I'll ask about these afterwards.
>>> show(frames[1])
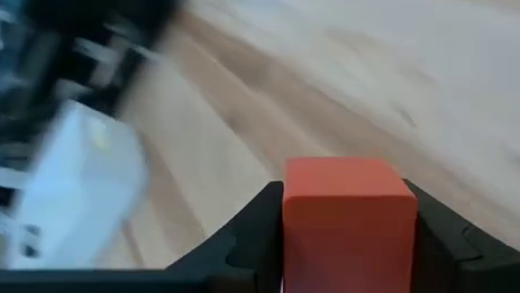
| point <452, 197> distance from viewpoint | 7.3 inches. |
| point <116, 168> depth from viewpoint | 17.0 inches. |
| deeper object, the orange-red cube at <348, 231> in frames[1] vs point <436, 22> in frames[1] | Point <436, 22> in frames[1]. |
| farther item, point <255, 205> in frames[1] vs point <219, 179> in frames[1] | Point <219, 179> in frames[1]. |
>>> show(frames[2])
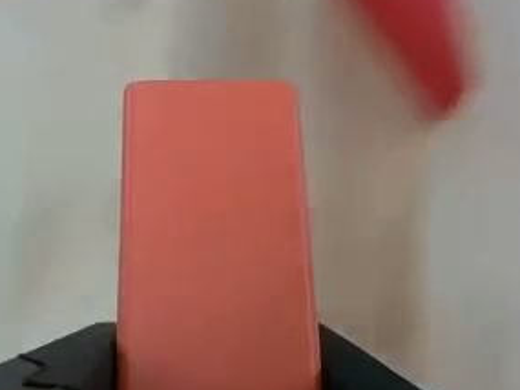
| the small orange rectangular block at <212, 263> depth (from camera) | 3.7 inches. |
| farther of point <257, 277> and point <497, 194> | Point <497, 194>. |
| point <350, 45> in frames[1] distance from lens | 10.6 inches. |
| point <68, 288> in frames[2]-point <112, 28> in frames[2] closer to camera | Point <68, 288> in frames[2]. |
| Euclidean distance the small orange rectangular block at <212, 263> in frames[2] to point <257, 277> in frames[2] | 0.3 inches. |
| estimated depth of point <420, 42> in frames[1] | 8.9 inches. |
